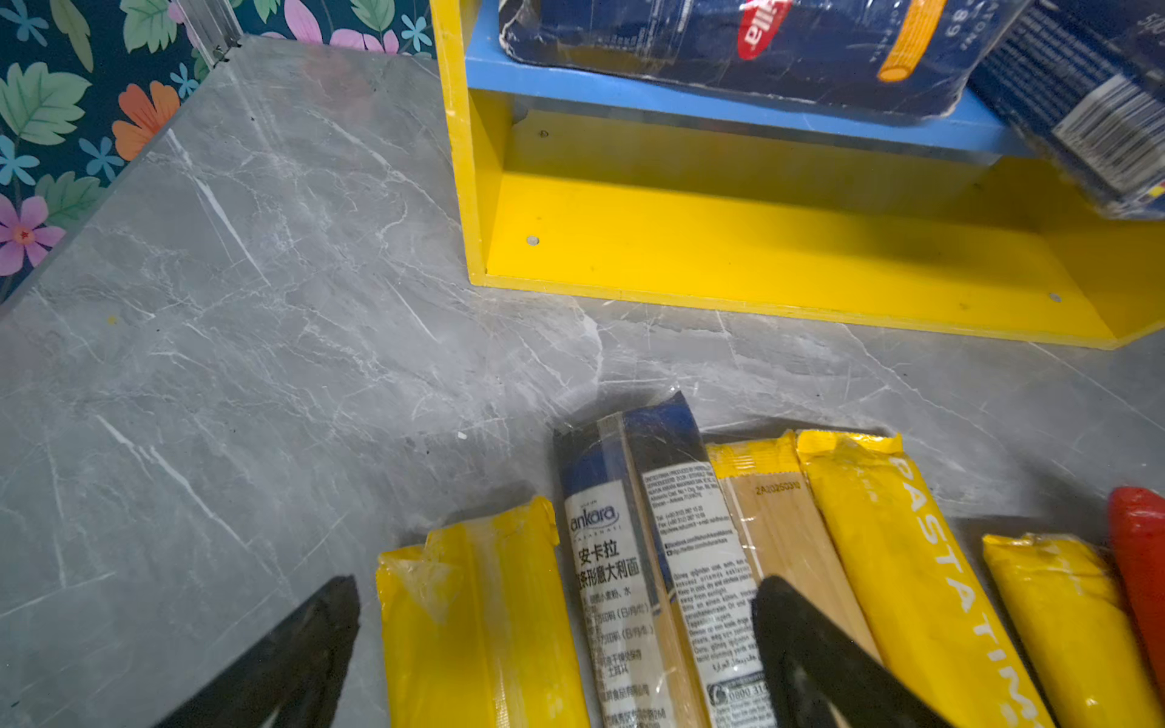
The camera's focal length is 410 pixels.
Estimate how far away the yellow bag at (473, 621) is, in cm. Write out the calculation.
Actual span ≈ 8.3 cm
Edges: (382, 631), (566, 612)
Apparent span = √((566 - 382)² + (631 - 612)²) = 185 px
Depth = focal length × actual span / apparent span = 410 × 8.3 / 185 = 18.4 cm
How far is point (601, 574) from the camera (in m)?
0.19
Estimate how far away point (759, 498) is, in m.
0.22
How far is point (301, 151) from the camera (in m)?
0.36
